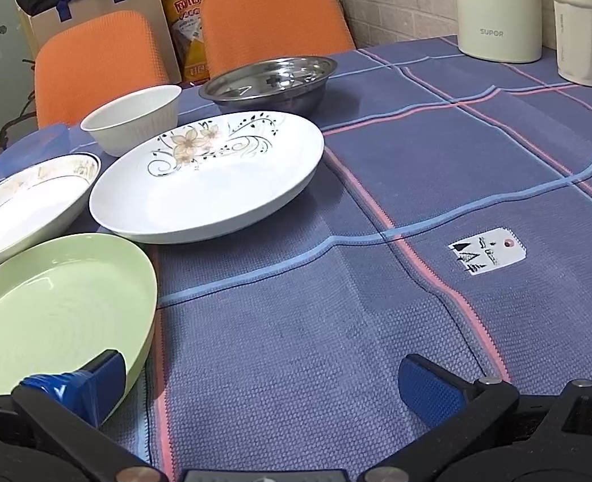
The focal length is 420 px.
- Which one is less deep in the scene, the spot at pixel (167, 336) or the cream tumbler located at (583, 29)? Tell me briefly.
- That would be the spot at pixel (167, 336).
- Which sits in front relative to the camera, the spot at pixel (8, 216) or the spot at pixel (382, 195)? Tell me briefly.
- The closer one is the spot at pixel (382, 195).
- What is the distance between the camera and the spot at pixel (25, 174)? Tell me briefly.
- Maybe 37.9 centimeters.
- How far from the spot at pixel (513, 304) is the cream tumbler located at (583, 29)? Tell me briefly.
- approx 40.0 centimeters
